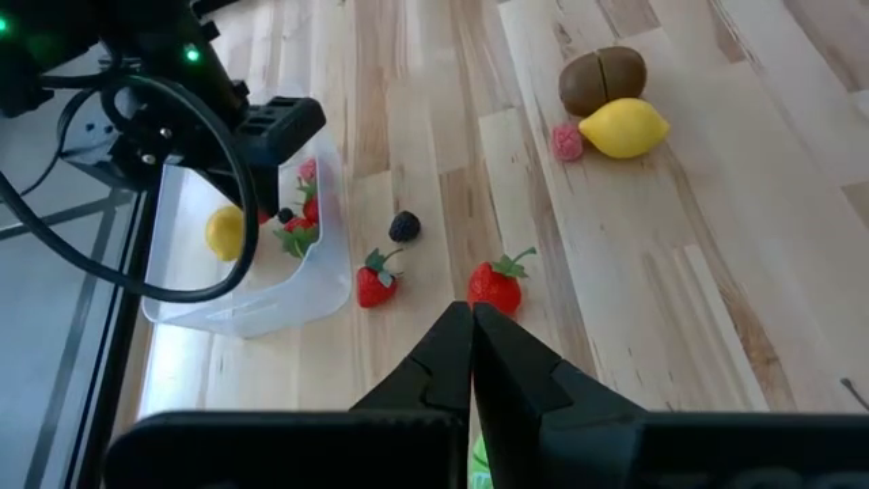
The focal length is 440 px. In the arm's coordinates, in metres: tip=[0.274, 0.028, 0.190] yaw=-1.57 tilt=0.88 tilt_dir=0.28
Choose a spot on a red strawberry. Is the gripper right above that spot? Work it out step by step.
Red strawberry: pixel (375, 280)
Where the gripper would land: (552, 417)
Offset right in the picture ≈ -0.119 m
Offset up in the picture ≈ 0.100 m
Picture right, in the arm's axes = (cos(yaw), sin(yaw)) = (cos(-1.57), sin(-1.57)) = (0.001, -1.000)
Picture up, in the arm's axes = (-sin(yaw), cos(yaw)) = (1.000, 0.001)
Move = offset right · picture right + offset up · picture up = -0.119 · (0.001, -1.000) + 0.100 · (1.000, 0.001) = (0.100, 0.119) m
New position = tip + move = (0.274, 0.028) + (0.100, 0.119) = (0.374, 0.147) m
Length of the move = √(0.100² + 0.119²) = 0.155 m
Lined up (within 0.02 m)? 0.155 ≥ 0.02, so no
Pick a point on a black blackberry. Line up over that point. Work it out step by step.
Black blackberry: pixel (405, 226)
Where the gripper would land: (552, 417)
Offset right in the picture ≈ -0.096 m
Offset up in the picture ≈ 0.144 m
Picture right, in the arm's axes = (cos(yaw), sin(yaw)) = (cos(-1.57), sin(-1.57)) = (0.001, -1.000)
Picture up, in the arm's axes = (-sin(yaw), cos(yaw)) = (1.000, 0.001)
Move = offset right · picture right + offset up · picture up = -0.096 · (0.001, -1.000) + 0.144 · (1.000, 0.001) = (0.144, 0.096) m
New position = tip + move = (0.274, 0.028) + (0.144, 0.096) = (0.418, 0.124) m
Length of the move = √(0.144² + 0.096²) = 0.173 m
Lined up before moving (within 0.02 m)? 0.173 ≥ 0.02, so no
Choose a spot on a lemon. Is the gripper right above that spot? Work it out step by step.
Lemon: pixel (626, 128)
Where the gripper would land: (552, 417)
Offset right in the picture ≈ 0.076 m
Offset up in the picture ≈ 0.186 m
Picture right, in the arm's axes = (cos(yaw), sin(yaw)) = (cos(-1.57), sin(-1.57)) = (0.001, -1.000)
Picture up, in the arm's axes = (-sin(yaw), cos(yaw)) = (1.000, 0.001)
Move = offset right · picture right + offset up · picture up = 0.076 · (0.001, -1.000) + 0.186 · (1.000, 0.001) = (0.186, -0.076) m
New position = tip + move = (0.274, 0.028) + (0.186, -0.076) = (0.460, -0.048) m
Length of the move = √(0.186² + (-0.076)²) = 0.201 m
Lined up (within 0.02 m)? 0.201 ≥ 0.02, so no
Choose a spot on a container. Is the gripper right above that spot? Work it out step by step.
Container: pixel (293, 290)
Where the gripper would land: (552, 417)
Offset right in the picture ≈ -0.170 m
Offset up in the picture ≈ 0.088 m
Picture right, in the arm's axes = (cos(yaw), sin(yaw)) = (cos(-1.57), sin(-1.57)) = (0.001, -1.000)
Picture up, in the arm's axes = (-sin(yaw), cos(yaw)) = (1.000, 0.001)
Move = offset right · picture right + offset up · picture up = -0.170 · (0.001, -1.000) + 0.088 · (1.000, 0.001) = (0.088, 0.170) m
New position = tip + move = (0.274, 0.028) + (0.088, 0.170) = (0.362, 0.198) m
Length of the move = √(0.088² + 0.170²) = 0.191 m
Lined up (within 0.02 m)? 0.191 ≥ 0.02, so no
